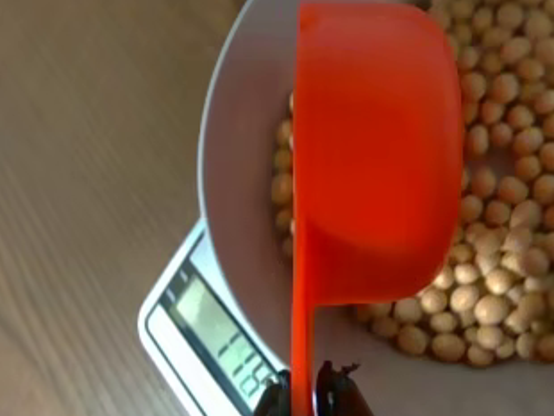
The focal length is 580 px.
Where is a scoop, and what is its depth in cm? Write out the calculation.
Pixel: (377, 118)
Opposite edges: (294, 215), (457, 216)
Size in the image = sqrt((457 - 294)^2 + (216 - 215)^2) = 163 px
Physical size: about 2.9 cm
Depth = focal length * physical size / size in the image = 580 * 2.9 / 163 = 10.3 cm
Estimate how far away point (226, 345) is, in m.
0.21
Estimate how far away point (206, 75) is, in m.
0.25
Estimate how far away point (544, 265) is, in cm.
13.4
